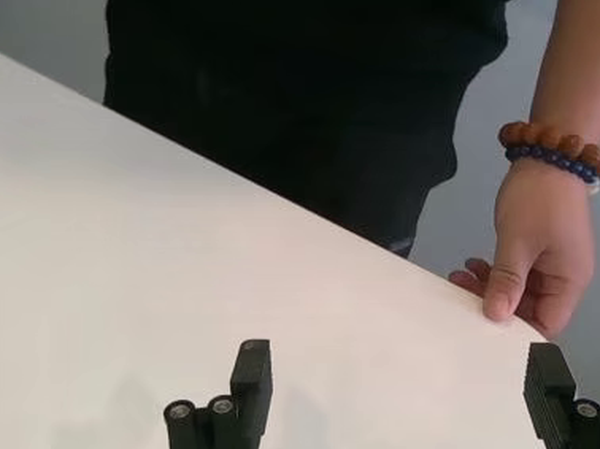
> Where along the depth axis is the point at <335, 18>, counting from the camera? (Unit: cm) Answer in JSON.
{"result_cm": 46.8}
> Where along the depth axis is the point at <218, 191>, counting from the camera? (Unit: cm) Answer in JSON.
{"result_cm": 40.9}
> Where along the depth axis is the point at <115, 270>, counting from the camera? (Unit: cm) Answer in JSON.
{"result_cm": 30.8}
